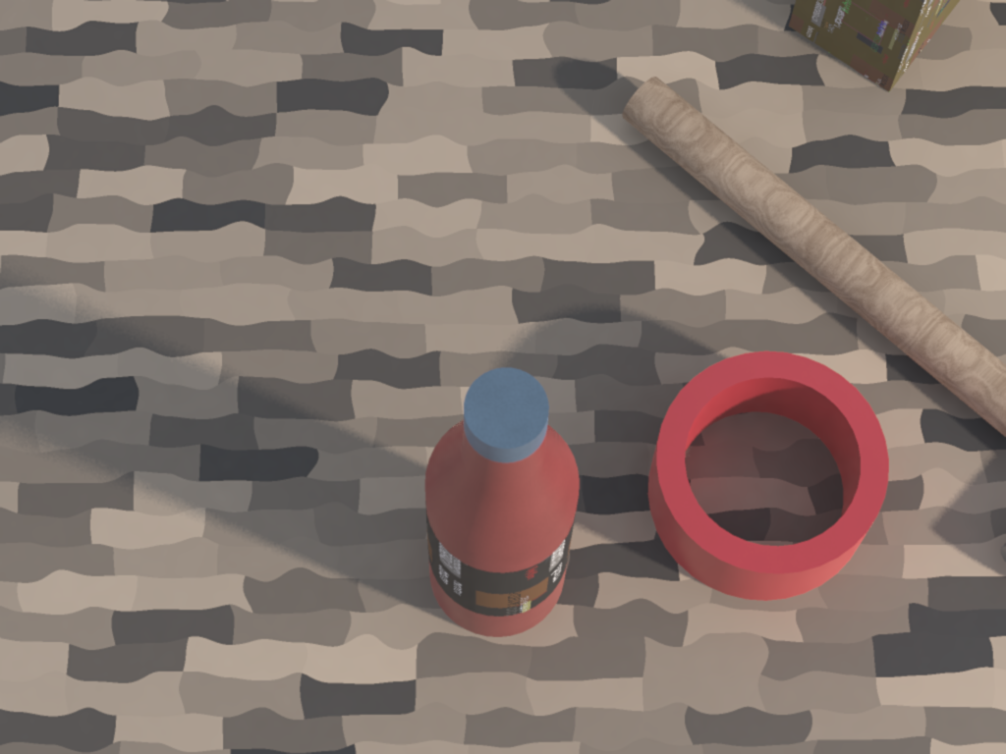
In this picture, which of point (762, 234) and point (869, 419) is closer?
point (869, 419)

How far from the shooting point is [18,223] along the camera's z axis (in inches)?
42.74

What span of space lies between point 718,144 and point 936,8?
119 mm

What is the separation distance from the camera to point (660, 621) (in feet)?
3.375

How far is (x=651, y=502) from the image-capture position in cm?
103.6

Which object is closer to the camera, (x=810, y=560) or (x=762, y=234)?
(x=810, y=560)

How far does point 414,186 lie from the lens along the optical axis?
43.11 inches

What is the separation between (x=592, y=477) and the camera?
1.050 m

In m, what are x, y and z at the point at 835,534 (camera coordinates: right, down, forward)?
(0.142, 0.067, 0.993)

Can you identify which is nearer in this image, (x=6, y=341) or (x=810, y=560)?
(x=810, y=560)

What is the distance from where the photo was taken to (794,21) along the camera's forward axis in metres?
1.117

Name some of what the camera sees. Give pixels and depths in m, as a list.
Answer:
- bottle [500, 508]: 0.869 m

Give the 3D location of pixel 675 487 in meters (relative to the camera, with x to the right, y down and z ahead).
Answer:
(0.074, 0.047, 0.999)

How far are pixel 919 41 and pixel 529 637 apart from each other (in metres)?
0.336

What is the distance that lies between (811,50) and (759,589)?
0.900ft

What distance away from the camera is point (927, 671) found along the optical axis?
102.3 cm

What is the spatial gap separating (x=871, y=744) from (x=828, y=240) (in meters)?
0.228

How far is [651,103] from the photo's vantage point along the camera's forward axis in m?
1.083
